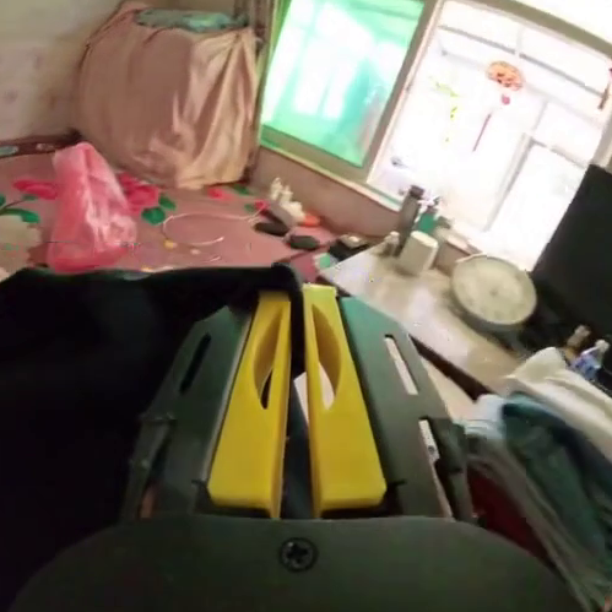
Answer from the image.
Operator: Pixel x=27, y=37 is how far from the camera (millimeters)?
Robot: 1070
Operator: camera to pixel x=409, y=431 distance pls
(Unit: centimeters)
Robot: 7.1
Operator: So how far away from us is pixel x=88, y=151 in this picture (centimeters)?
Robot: 70.8
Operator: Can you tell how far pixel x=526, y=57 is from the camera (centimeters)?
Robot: 221.9
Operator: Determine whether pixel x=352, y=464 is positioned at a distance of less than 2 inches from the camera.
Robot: No.
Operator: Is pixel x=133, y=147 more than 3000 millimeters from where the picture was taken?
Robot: No.
